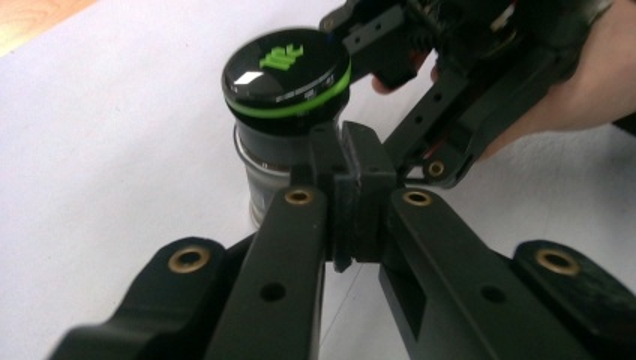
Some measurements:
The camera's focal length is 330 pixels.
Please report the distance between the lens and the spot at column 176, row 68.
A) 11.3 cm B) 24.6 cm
B) 24.6 cm
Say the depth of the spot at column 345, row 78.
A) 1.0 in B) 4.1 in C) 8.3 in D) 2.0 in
B) 4.1 in
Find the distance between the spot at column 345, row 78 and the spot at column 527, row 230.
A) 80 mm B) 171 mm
B) 171 mm
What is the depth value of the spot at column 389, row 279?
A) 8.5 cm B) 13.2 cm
A) 8.5 cm
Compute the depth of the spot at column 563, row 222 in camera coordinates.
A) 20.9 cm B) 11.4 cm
A) 20.9 cm
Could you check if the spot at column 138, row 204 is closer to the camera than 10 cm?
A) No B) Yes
A) No
